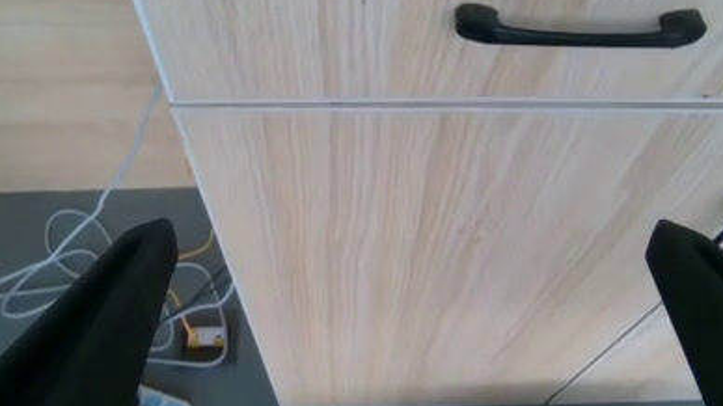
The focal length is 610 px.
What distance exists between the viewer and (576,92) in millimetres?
383

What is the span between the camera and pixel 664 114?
1.321ft

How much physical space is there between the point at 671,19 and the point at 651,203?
0.643 feet

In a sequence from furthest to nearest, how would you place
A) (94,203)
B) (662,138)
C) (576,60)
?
(94,203) → (662,138) → (576,60)

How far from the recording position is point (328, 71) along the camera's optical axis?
36.1 centimetres

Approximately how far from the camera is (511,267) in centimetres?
57.5

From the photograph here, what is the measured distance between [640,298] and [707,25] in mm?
379

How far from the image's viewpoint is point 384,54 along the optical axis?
353 mm

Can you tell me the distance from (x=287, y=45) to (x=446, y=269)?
11.47 inches

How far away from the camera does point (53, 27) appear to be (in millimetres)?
900

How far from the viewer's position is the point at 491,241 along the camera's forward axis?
1.744 ft

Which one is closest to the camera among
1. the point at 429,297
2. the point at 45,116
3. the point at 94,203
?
the point at 429,297

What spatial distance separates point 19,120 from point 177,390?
50.7cm

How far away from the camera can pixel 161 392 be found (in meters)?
1.01

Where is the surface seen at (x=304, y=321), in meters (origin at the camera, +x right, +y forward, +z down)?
(-0.058, 0.661, 0.127)

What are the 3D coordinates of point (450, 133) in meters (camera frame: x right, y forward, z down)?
(0.058, 0.410, -0.044)

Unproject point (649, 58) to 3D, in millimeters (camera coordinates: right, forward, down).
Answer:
(164, 362, -81)

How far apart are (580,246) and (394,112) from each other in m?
0.25

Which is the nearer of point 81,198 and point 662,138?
point 662,138

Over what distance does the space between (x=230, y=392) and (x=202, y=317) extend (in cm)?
13.7

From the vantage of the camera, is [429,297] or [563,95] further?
[429,297]

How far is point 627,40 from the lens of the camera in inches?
12.83

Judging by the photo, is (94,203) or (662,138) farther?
(94,203)
